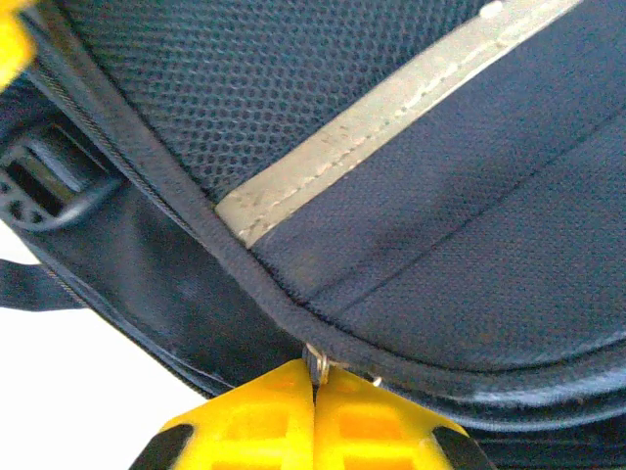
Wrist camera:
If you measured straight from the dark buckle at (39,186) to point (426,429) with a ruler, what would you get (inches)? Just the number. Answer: 5.2
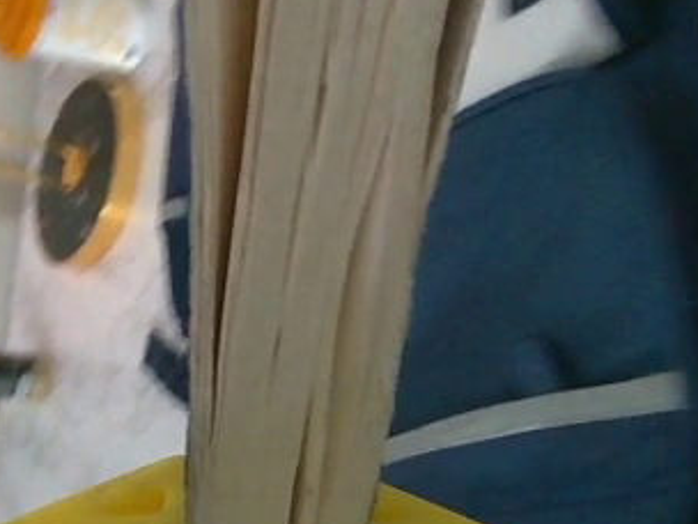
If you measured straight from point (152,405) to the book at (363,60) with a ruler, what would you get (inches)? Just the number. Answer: 22.0
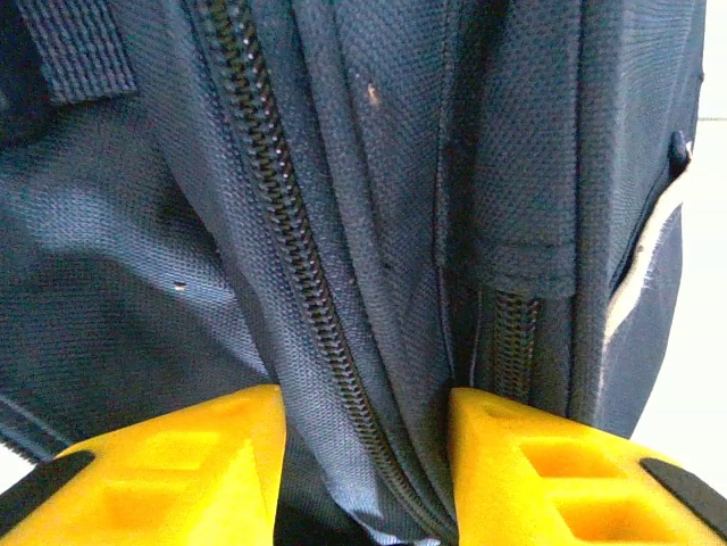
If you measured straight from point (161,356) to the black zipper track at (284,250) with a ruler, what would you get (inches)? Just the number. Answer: 2.2
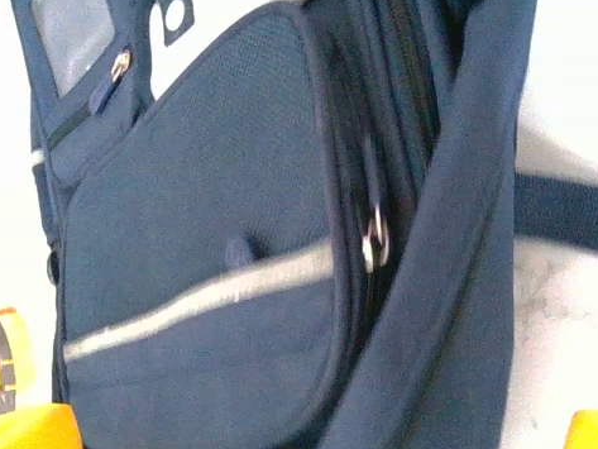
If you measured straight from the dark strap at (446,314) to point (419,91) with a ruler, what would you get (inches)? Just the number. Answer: 2.9
